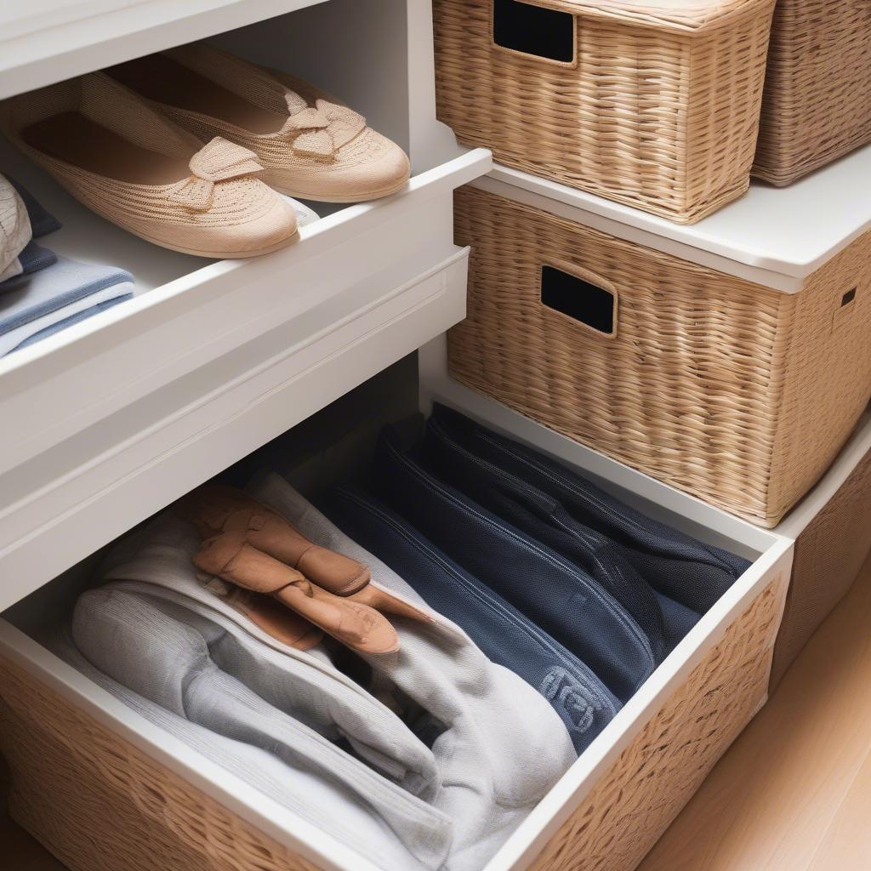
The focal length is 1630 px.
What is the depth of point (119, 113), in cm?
116.0
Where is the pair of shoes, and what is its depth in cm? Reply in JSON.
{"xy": [291, 575], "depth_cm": 118.4}
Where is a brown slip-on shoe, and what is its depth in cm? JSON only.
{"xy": [270, 123], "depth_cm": 117.7}
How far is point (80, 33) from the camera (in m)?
1.02
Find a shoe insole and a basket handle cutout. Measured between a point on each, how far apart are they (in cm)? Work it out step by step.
Shoe insole: at (194, 93), depth ≈ 122.5 cm
Basket handle cutout: at (580, 298), depth ≈ 134.6 cm
Offset across the image ≈ 33.4 cm
Depth offset = 134.6 − 122.5 = 12.1 cm
Total distance = √(offset across the image² + depth offset²) = √(33.4² + 12.1²) = 35.5 cm
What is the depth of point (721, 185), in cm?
125.0
